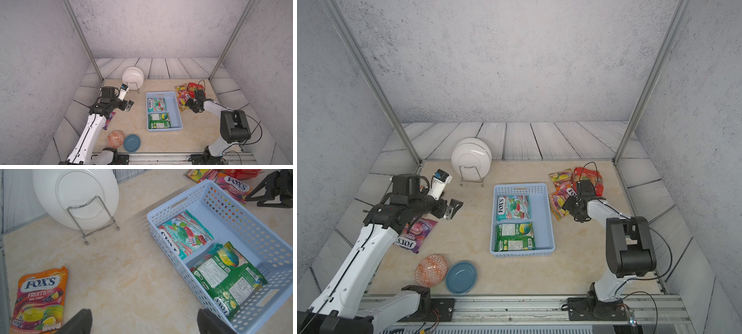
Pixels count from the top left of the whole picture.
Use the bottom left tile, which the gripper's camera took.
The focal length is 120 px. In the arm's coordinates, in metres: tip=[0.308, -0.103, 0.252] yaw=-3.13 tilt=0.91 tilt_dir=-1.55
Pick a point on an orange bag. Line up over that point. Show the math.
Orange bag: pixel (39, 301)
Where the gripper would land: (142, 307)
Error right in the picture ≈ -0.267 m
Error up in the picture ≈ 0.012 m
Picture right, in the arm's axes = (cos(yaw), sin(yaw)) = (cos(-3.13), sin(-3.13)) = (-1.000, -0.012)
Picture up, in the arm's axes = (-sin(yaw), cos(yaw)) = (0.012, -1.000)
Move = error right × picture right + error up × picture up = -0.267 × (-1.000, -0.012) + 0.012 × (0.012, -1.000) = (0.267, -0.009) m
New position = tip + move = (0.308, -0.103) + (0.267, -0.009) = (0.575, -0.112) m
Distance to move = √(0.267² + (-0.009)²) = 0.267 m
Lined up already (within 0.02 m)? 0.267 ≥ 0.02, so no
